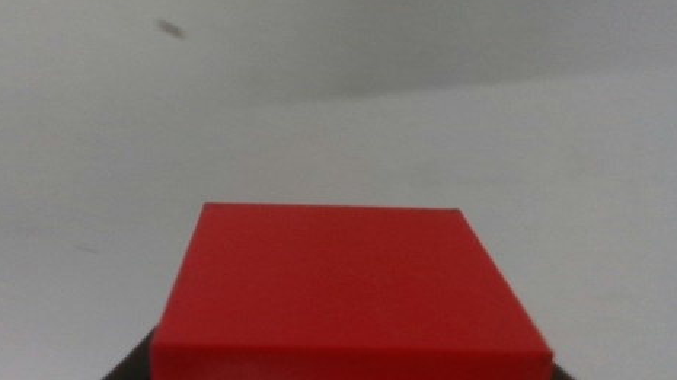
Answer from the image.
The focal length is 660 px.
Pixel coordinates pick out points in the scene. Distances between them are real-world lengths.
What is the distance between the spot at (125, 181) and the spot at (98, 334), measured point to point? A rough figure will do. about 49 millimeters
please estimate depth for the spot at (15, 278)
A rough figure will do. about 186 millimeters
Find the distance between the spot at (15, 278) and the spot at (29, 160). A rough figure will do. about 36 millimeters
the depth at the spot at (125, 181)? A rough figure will do. about 184 millimeters
How far does the spot at (144, 329) sit from the spot at (418, 319)? A rough figure will do. about 128 millimeters
Is the spot at (418, 319) nearer than 200 millimeters to the camera or not? yes
Could you estimate how far the spot at (29, 160) is from the camera? A rough figure will do. about 178 millimeters
